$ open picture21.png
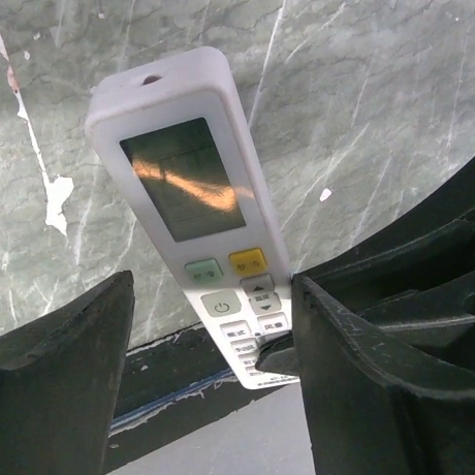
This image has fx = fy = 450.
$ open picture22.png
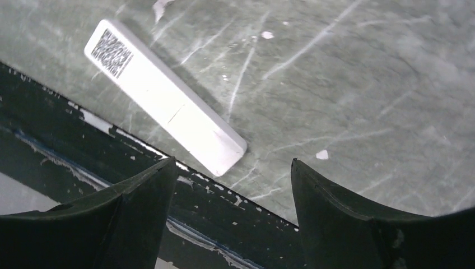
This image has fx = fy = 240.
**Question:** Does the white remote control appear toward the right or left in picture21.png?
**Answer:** left

